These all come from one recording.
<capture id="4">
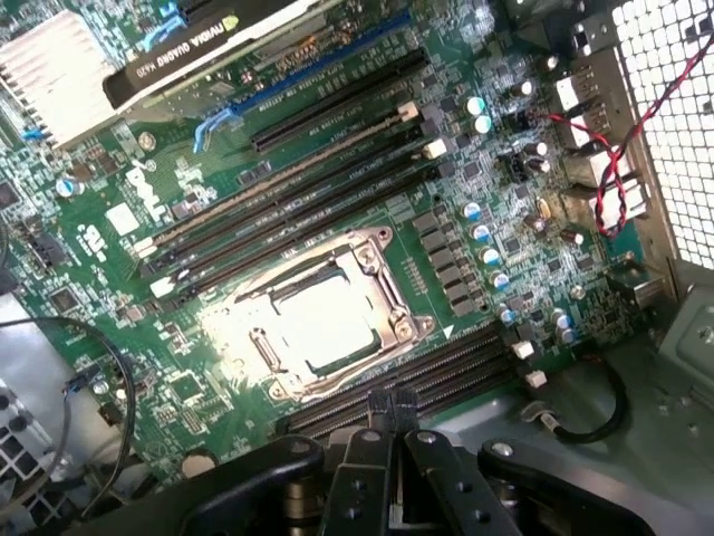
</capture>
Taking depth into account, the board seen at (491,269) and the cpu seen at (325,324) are 9.4 centimeters apart.
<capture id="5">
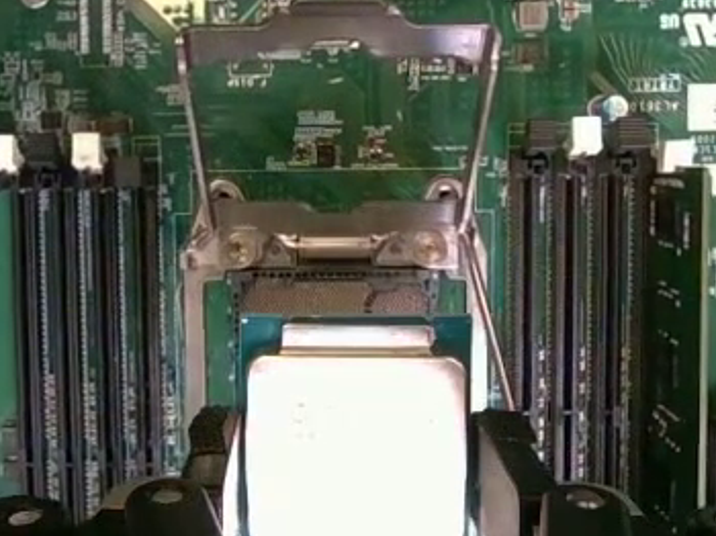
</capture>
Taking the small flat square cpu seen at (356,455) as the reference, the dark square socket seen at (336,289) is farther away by 5.4 centimeters.
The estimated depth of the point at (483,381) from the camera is 21.0 centimeters.
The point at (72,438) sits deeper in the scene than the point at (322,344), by 5.2 centimeters.
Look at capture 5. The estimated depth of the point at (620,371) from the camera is 20.9 centimeters.
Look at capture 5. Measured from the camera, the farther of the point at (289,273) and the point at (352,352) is the point at (289,273).
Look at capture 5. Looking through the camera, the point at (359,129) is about 20.0 centimeters away.
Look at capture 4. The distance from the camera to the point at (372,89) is 20.1 centimeters.
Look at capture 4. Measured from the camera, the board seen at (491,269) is 23.6 centimeters away.
